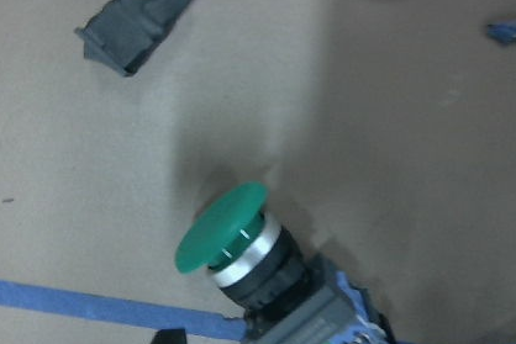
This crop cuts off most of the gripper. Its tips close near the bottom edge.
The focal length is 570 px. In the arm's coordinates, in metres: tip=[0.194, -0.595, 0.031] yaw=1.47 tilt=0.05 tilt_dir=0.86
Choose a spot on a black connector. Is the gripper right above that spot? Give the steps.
Black connector: at (135, 21)
Where the gripper would land: (347, 294)
Gap right in the image: about -0.065 m
Gap up in the image: about 0.091 m
Image right, in the arm's axes = (cos(yaw), sin(yaw)) = (cos(1.47), sin(1.47)) = (0.101, 0.995)
Image up, in the arm's axes = (-sin(yaw), cos(yaw)) = (-0.995, 0.101)
Move = gap right * image right + gap up * image up = -0.065 * (0.101, 0.995) + 0.091 * (-0.995, 0.101) = (-0.097, -0.055) m
Target = tip + move = (0.194, -0.595) + (-0.097, -0.055) = (0.097, -0.650) m
Length of the move = sqrt((-0.097)^2 + (-0.055)^2) = 0.112 m
Lined up (within 0.02 m)? 0.112 >= 0.02, so no
